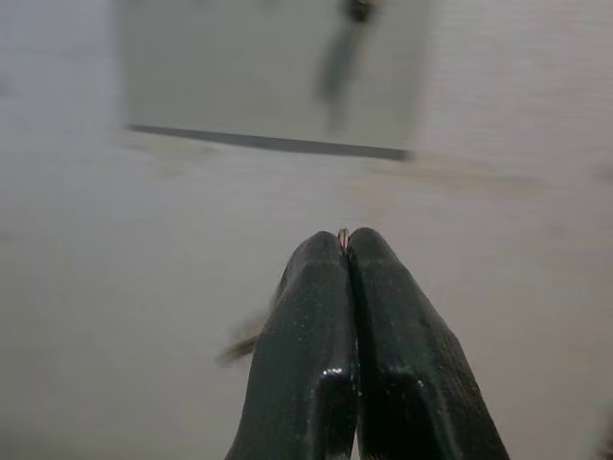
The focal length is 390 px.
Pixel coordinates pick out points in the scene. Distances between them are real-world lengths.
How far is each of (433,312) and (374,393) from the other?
0.02 metres

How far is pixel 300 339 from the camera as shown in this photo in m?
0.06

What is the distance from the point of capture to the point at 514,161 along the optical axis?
1.115 ft

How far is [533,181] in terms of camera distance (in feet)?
1.13

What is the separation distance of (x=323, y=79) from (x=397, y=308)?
0.984ft

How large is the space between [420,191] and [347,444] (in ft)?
1.06

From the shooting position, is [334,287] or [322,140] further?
[322,140]

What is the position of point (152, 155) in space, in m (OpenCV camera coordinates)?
(-0.159, -0.072, 0.401)

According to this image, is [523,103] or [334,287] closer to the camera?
[334,287]

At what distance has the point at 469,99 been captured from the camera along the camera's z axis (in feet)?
1.07

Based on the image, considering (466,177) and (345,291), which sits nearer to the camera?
(345,291)

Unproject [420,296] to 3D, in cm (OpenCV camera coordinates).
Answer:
(2.1, 1.3, 7.0)

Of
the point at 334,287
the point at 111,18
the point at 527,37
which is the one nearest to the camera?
the point at 334,287

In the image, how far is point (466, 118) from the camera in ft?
1.09

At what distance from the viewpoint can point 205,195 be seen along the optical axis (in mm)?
406

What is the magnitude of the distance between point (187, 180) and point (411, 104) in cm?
23.3

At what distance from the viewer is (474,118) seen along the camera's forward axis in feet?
1.08

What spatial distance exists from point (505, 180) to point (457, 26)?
5.42 inches

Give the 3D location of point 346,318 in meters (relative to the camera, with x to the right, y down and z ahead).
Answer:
(0.007, 0.016, 0.065)

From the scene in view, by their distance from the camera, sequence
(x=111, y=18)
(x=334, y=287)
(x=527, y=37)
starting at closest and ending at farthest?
(x=334, y=287) < (x=527, y=37) < (x=111, y=18)

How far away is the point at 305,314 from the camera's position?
6.4 centimetres

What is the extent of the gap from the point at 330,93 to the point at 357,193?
0.10 meters

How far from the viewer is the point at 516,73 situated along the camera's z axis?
0.31 m
